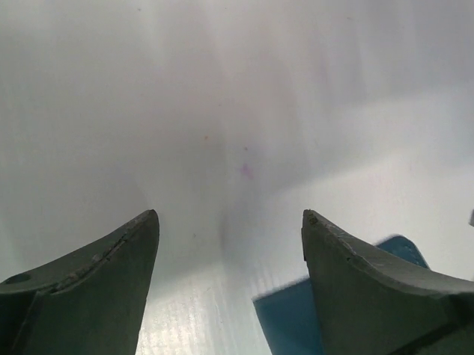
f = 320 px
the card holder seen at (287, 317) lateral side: Right.
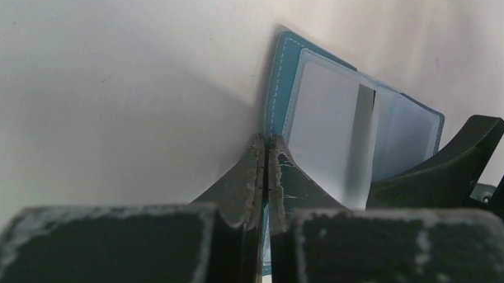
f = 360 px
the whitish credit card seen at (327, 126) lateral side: Right.
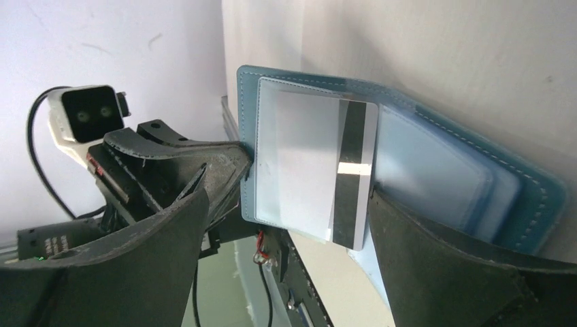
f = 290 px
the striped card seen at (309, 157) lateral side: Right.
